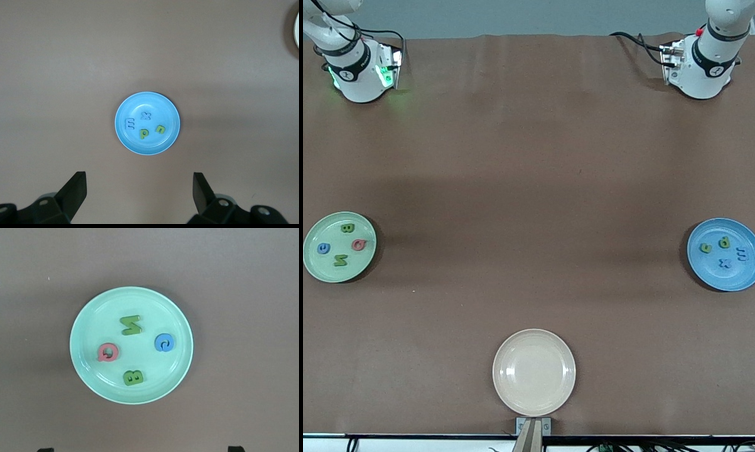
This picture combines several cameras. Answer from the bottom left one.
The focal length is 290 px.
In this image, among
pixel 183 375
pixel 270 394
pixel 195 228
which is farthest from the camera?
pixel 270 394

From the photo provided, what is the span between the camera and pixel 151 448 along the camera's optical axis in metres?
0.549

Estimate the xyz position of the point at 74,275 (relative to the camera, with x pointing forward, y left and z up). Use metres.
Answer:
(0.467, 0.117, 0.102)

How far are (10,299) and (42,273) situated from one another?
69mm

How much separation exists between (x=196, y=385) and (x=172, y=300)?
15.6 centimetres

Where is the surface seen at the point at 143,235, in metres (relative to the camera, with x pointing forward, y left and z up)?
(0.450, 0.009, 0.160)

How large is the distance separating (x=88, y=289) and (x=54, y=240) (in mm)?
89

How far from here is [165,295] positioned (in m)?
0.474

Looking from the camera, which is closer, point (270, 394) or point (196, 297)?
point (196, 297)

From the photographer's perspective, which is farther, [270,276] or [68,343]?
[68,343]

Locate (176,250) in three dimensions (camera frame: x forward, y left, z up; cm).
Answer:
(45.6, -4.1, 13.8)

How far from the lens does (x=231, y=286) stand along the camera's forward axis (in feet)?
1.539

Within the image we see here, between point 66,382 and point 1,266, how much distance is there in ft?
0.698

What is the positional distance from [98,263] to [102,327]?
102 millimetres

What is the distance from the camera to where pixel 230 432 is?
0.540 meters

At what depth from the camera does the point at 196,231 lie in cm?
44.8

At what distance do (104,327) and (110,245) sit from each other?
0.422ft

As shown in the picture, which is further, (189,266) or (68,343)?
(68,343)

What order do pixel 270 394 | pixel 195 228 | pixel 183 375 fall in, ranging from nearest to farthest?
pixel 195 228 < pixel 183 375 < pixel 270 394

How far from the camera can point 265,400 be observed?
52.2cm

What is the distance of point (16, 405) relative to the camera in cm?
52.7

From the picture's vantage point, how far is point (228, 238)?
1.477 ft

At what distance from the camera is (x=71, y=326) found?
48.8cm
